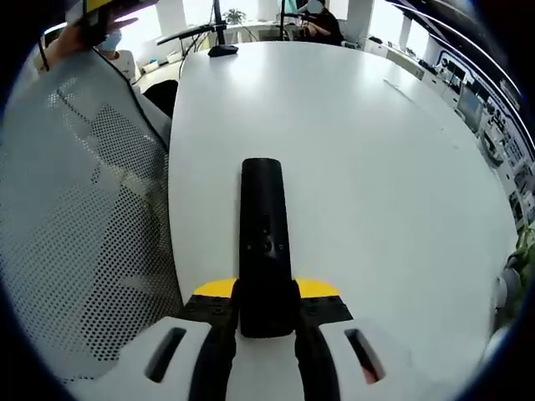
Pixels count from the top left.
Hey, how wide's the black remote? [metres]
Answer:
About 0.035 m.
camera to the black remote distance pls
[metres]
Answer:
About 0.109 m.
